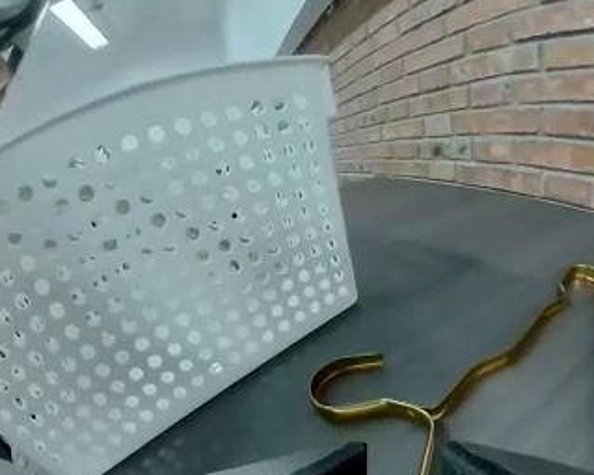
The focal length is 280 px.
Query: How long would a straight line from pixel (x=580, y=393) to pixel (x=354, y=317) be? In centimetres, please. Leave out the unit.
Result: 20.0
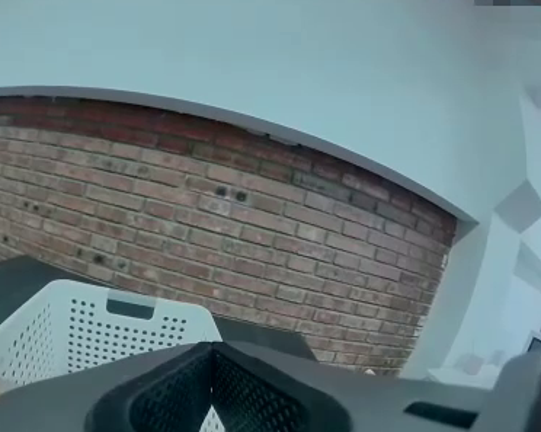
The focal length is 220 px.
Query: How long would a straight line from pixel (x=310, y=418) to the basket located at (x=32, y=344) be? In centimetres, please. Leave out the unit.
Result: 33.1
